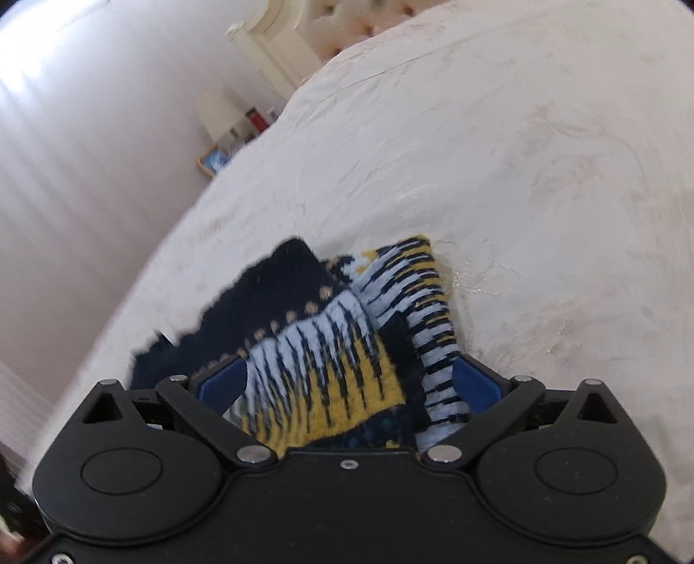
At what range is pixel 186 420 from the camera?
0.065 metres

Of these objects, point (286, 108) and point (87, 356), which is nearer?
point (286, 108)

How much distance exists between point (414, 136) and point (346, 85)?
0.472 m

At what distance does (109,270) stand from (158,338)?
3.708ft

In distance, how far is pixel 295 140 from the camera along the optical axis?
2.138 feet

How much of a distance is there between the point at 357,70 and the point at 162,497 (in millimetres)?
838

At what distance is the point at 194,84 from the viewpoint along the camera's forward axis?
1326mm

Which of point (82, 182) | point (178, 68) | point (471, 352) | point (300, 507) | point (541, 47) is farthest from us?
point (178, 68)

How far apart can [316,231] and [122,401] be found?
261 mm

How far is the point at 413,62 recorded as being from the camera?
551 mm

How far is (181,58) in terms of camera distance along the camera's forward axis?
1.215 metres

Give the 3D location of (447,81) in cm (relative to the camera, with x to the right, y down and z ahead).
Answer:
(14.6, -30.9, 40.0)

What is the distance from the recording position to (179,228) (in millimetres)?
781

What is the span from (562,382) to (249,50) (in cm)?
146.9

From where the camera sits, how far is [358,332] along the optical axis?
0.596 ft

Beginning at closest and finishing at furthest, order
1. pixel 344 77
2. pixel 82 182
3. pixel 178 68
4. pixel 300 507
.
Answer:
pixel 300 507, pixel 344 77, pixel 82 182, pixel 178 68

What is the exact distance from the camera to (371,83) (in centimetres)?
61.5

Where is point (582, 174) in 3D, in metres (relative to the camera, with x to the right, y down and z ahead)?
(0.155, -0.075, 0.165)

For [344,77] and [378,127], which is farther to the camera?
[344,77]

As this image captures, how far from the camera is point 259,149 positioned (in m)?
0.794

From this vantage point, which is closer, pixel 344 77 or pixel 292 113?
pixel 344 77

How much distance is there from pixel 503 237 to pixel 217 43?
163.4 centimetres

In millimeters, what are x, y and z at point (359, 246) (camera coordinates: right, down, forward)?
(7, -32, 255)
